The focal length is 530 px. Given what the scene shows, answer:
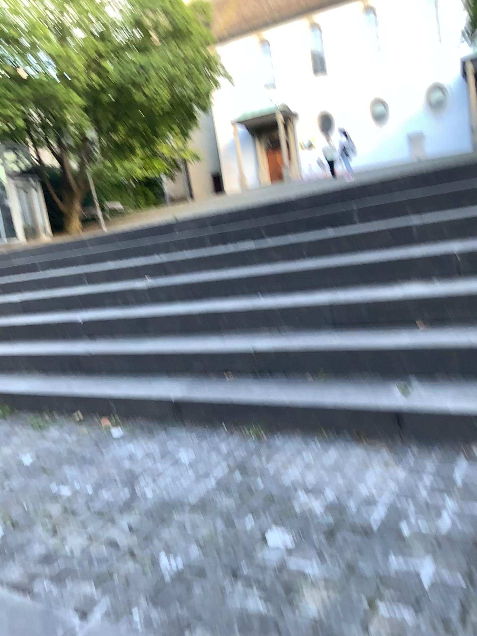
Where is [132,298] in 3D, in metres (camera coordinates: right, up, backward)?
(-0.84, 0.10, -4.21)

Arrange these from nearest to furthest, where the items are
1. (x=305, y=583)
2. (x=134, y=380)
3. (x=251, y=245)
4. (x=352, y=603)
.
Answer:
1. (x=352, y=603)
2. (x=305, y=583)
3. (x=134, y=380)
4. (x=251, y=245)

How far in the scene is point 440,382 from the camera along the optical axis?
2.21m

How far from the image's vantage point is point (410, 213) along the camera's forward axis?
3.54 metres

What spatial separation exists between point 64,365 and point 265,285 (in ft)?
4.91

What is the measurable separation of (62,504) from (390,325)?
66.5 inches

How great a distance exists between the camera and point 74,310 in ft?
14.5

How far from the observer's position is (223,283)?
12.4 feet

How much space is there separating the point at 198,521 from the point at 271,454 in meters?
0.53

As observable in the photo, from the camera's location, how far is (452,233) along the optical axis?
317 centimetres

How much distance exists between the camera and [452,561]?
4.65ft

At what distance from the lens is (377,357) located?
8.08ft

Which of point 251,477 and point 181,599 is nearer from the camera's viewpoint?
point 181,599

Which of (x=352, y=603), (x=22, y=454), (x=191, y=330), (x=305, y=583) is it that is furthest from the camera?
(x=191, y=330)

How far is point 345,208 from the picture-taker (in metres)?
4.00

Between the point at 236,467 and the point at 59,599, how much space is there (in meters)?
0.86

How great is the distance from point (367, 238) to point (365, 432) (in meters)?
1.66

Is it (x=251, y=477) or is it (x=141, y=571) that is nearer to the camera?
(x=141, y=571)

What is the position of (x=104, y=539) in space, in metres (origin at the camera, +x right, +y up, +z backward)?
(-0.45, -0.78, -1.81)

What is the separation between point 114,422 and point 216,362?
67 cm

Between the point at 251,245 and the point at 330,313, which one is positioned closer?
the point at 330,313

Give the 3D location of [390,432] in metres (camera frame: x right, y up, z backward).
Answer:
(0.62, -0.49, -2.15)

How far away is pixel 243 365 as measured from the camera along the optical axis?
2865mm
